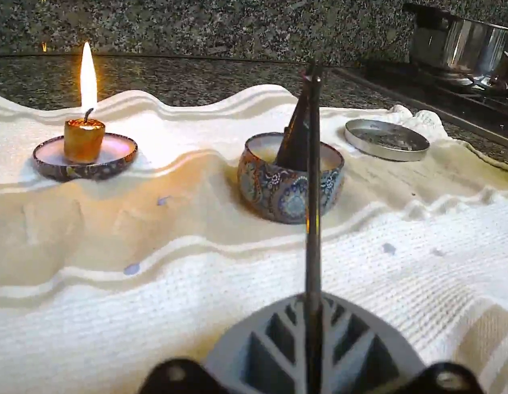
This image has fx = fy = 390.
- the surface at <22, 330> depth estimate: 13.5 cm.
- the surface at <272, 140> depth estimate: 24.4 cm.
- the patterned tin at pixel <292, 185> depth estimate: 20.2 cm.
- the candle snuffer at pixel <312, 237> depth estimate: 13.3 cm.
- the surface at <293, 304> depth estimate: 11.4 cm.
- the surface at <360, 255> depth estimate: 19.7 cm.
